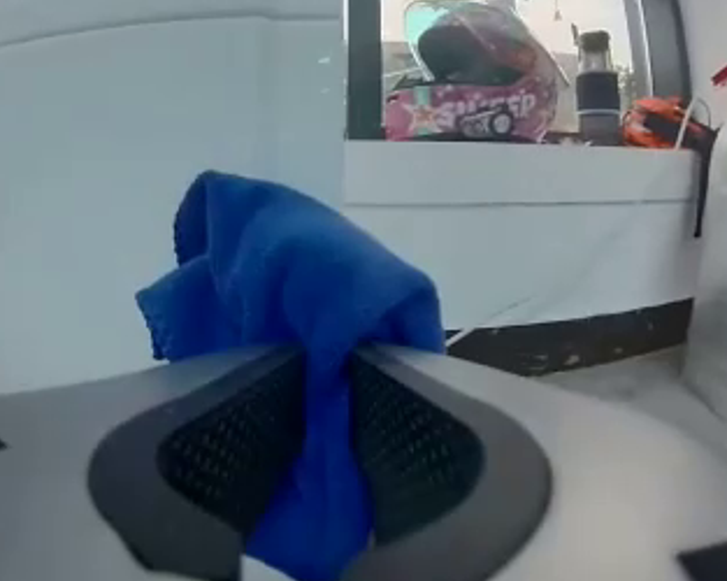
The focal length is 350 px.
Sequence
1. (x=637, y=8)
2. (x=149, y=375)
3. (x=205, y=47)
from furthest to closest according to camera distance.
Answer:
(x=637, y=8) → (x=205, y=47) → (x=149, y=375)

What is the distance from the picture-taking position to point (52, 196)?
12.1 centimetres

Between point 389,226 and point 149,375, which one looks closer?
point 149,375

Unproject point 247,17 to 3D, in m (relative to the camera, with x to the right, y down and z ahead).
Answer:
(-0.045, -0.103, 0.103)

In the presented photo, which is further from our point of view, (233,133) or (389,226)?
(389,226)

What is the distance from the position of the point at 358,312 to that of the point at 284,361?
26mm

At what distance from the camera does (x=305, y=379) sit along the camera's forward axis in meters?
0.115

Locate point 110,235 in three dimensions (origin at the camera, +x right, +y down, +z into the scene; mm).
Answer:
(-108, -17, 129)

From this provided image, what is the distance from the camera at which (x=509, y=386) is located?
85 millimetres

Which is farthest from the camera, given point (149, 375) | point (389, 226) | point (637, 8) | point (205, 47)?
point (637, 8)

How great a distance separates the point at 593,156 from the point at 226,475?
0.622 meters

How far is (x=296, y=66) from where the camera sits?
11.2 centimetres

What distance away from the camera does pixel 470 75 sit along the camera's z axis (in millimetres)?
456

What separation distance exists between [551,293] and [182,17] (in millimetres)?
595

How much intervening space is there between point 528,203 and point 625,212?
19.4cm

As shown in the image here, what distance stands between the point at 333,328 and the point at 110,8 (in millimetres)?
160

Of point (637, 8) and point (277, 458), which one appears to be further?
point (637, 8)

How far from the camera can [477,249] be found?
1.701 feet

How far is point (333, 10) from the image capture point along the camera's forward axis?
107mm

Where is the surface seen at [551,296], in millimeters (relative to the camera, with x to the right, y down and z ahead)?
(300, 22, 547)

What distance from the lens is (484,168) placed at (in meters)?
0.484

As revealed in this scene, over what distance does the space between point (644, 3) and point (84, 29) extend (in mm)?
1357

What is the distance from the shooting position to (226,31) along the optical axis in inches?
4.08
